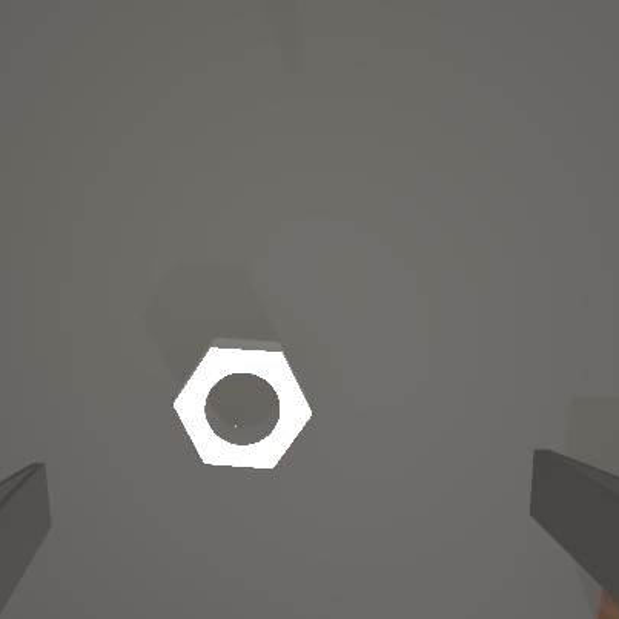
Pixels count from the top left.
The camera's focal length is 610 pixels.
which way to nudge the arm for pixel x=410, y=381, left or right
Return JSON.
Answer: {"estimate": "right"}
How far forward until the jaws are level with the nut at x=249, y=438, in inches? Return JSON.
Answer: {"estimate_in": 2.8}
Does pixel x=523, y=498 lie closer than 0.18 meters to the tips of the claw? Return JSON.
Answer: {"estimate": true}
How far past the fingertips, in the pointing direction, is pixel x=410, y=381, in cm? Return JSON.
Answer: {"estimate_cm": 8.2}
